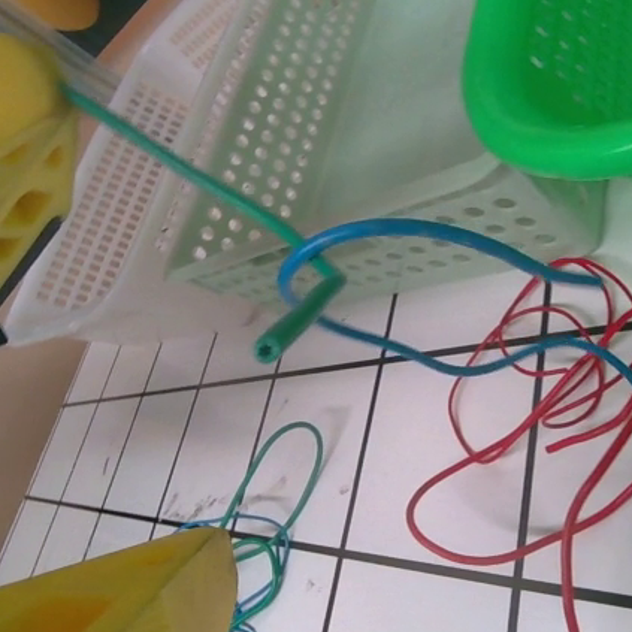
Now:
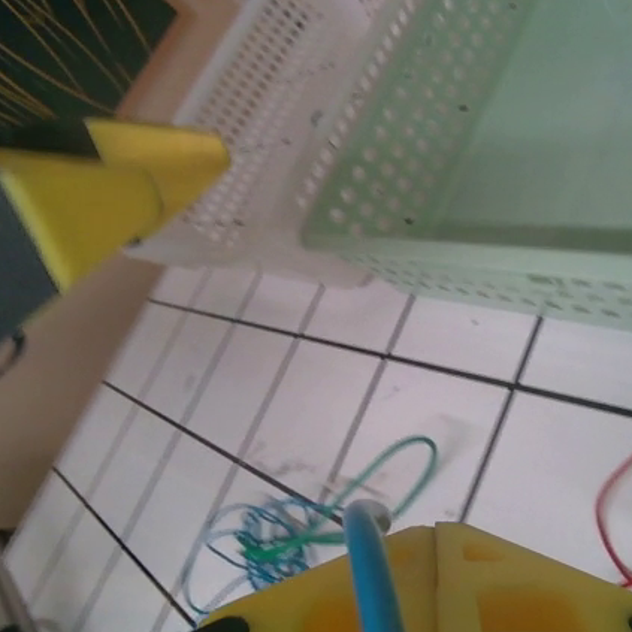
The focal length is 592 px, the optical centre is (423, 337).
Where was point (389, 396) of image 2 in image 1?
[280, 410]
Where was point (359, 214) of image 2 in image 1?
[220, 248]
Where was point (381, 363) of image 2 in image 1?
[272, 384]
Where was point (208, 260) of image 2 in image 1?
[85, 319]
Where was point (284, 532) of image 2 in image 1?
hidden
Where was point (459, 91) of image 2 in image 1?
[300, 132]
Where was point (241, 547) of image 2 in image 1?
hidden
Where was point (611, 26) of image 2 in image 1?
[417, 52]
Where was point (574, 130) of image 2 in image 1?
[400, 139]
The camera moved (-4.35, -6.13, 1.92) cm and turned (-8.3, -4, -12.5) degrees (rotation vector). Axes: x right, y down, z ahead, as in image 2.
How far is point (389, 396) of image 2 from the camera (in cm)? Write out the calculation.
Match in image 1: (280, 410)
Lens distortion: small
With the camera's turn undone = (280, 410) rotated by (8.3, 4, 12.5) degrees = (320, 296)
Parallax in y = 296 - 396 = -100 px
Pixels from centre = 296 - 337 = -41 px
Depth = (focal length * move down - pixels from centre * move ahead) / parallax = (592 * (-6.13) - (-41) * 1.92) / (-100) = (-3628.96 - (-78.72)) / (-100) = -3550.24 / (-100) = 35.5 cm
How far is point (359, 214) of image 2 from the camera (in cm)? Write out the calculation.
Match in image 1: (220, 248)
Lens distortion: small
With the camera's turn undone = (220, 248) rotated by (8.3, 4, 12.5) degrees = (292, 122)
Parallax in y = 122 - 214 = -92 px
Pixels from centre = 122 - 337 = -215 px
Depth = (focal length * move down - pixels from centre * move ahead) / parallax = (592 * (-6.13) - (-215) * 1.92) / (-92) = (-3628.96 - (-412.8)) / (-92) = -3216.16 / (-92) = 35.0 cm
